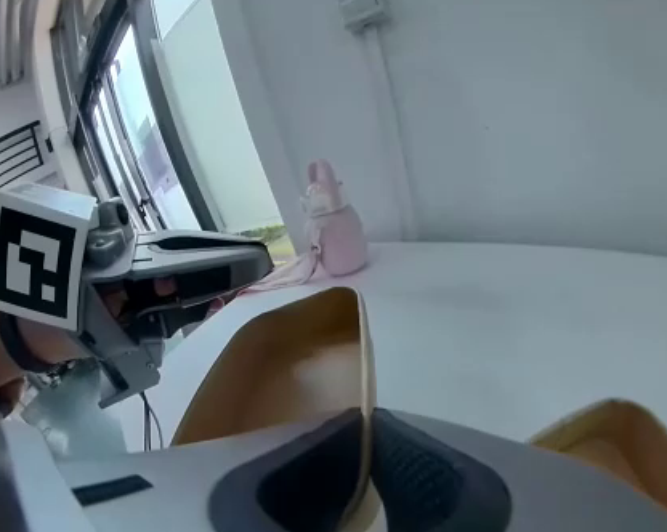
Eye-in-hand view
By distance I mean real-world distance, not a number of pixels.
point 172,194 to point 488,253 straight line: 1934 mm
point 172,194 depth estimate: 1591 mm
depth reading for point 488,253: 376 mm
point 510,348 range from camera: 208 mm
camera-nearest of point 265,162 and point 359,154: point 359,154
